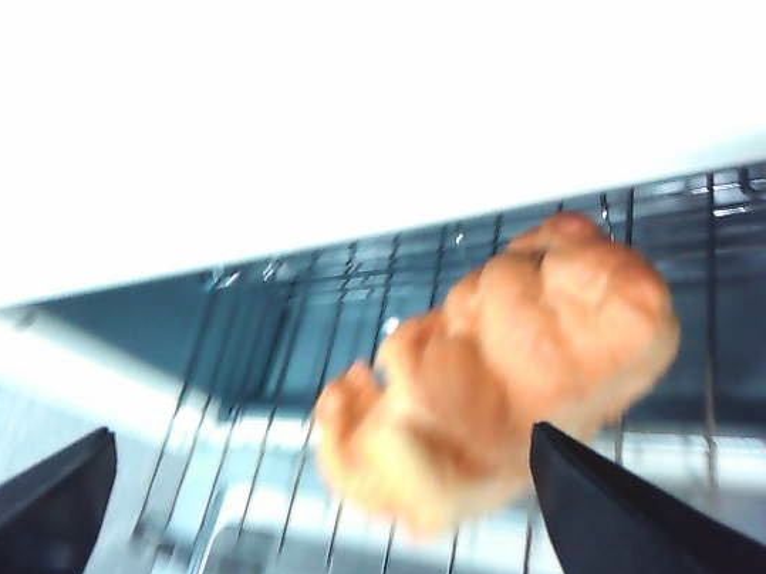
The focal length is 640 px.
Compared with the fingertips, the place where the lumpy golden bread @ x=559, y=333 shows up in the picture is higher.
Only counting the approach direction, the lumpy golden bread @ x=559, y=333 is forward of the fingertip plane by 4.2 cm.
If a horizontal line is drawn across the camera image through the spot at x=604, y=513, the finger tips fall above it.
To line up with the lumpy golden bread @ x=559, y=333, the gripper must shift right.
